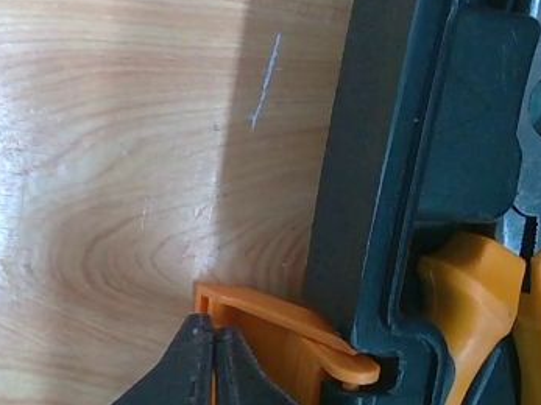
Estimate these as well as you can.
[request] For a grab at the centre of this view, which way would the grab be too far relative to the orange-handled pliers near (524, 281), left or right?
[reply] left
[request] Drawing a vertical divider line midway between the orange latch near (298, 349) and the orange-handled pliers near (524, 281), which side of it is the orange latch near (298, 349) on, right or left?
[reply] left
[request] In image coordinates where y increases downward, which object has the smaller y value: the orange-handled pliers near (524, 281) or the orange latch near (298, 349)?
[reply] the orange-handled pliers
